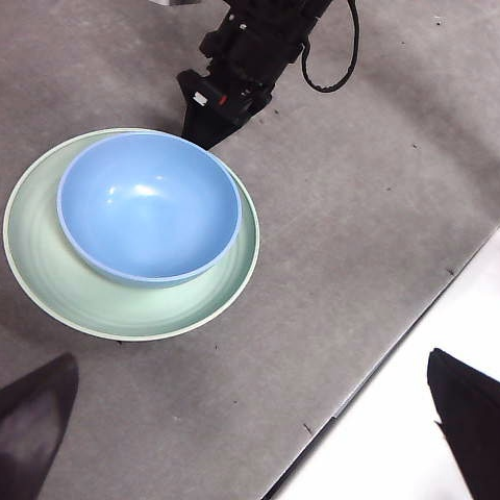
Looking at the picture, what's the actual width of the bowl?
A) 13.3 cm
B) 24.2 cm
A) 13.3 cm
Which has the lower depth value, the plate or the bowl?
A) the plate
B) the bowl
A) the plate
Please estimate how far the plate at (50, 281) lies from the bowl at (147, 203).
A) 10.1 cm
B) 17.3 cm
A) 10.1 cm
